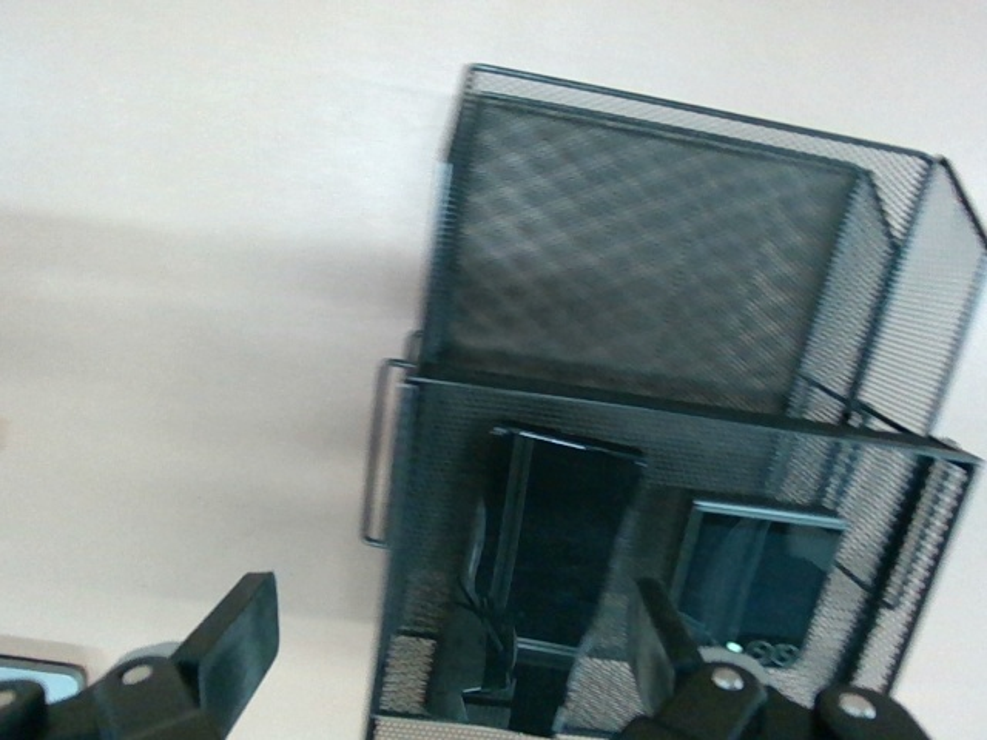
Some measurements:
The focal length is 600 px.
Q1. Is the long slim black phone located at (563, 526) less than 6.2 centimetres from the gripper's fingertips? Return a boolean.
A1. false

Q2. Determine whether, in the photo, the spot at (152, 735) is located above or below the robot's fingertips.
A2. below

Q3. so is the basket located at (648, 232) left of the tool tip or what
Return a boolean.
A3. false

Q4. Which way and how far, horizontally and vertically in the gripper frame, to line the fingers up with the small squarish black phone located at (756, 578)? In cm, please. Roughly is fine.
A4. right by 13 centimetres and down by 5 centimetres

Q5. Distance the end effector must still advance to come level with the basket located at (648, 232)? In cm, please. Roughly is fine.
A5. 23 centimetres

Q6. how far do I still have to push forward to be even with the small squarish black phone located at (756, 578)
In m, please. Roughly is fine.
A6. 0.11 metres

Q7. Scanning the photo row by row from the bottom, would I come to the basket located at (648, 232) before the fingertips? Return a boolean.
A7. false

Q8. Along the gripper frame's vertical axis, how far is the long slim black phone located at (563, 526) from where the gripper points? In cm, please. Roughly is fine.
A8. down by 2 centimetres

